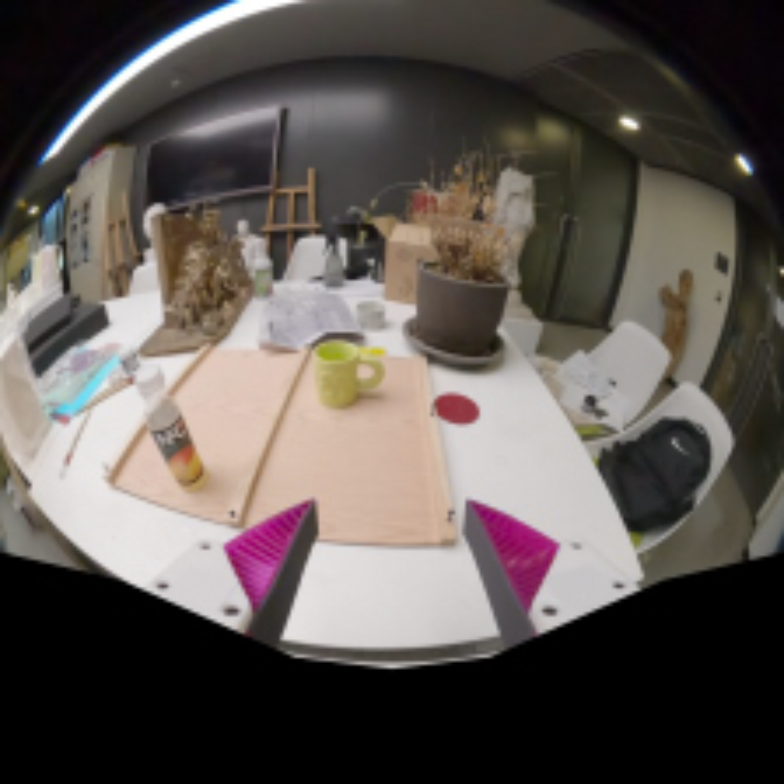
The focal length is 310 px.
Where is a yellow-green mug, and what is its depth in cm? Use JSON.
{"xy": [334, 372], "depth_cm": 50.7}
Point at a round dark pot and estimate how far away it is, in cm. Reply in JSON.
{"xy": [456, 316], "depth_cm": 65.5}
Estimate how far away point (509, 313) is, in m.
2.300
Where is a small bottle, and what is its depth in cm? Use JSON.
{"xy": [166, 418], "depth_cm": 30.0}
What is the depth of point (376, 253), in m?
2.084
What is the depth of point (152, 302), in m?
1.017
